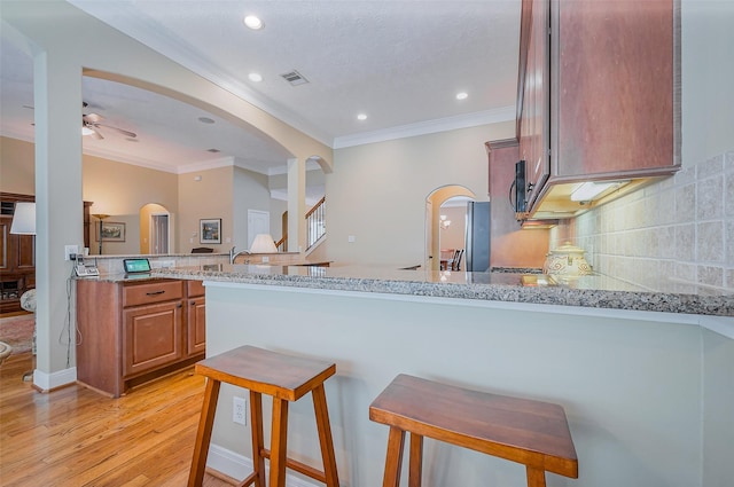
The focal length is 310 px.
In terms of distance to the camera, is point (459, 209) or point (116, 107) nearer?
point (116, 107)

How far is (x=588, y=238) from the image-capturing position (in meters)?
1.84

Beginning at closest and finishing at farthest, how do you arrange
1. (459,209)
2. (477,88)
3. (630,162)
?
(630,162) → (477,88) → (459,209)

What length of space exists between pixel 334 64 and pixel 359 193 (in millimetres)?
2440

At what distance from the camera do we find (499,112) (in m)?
4.44

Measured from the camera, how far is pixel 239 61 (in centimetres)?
328

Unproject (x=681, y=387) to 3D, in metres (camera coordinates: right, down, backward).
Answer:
(0.77, 0.36, -0.76)

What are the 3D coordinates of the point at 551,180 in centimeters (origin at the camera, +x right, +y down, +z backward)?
(61, -21, -102)

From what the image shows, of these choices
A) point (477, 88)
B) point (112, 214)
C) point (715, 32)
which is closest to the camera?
point (715, 32)

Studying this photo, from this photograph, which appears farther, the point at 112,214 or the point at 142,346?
the point at 112,214

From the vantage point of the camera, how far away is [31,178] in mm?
5078

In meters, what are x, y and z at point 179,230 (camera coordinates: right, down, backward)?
(-4.47, -0.30, -7.35)

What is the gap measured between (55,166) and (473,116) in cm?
474

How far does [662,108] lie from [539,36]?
532mm

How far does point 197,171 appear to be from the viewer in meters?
7.16

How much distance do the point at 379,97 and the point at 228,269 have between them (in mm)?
3475

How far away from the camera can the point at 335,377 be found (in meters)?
1.24

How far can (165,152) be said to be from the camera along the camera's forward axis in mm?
6258

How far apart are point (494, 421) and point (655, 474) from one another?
0.47 m

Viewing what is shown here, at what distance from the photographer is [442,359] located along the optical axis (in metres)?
1.03

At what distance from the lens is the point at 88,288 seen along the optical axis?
2.47m

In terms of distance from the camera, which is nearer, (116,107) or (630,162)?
(630,162)

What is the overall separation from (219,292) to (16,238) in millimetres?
5752
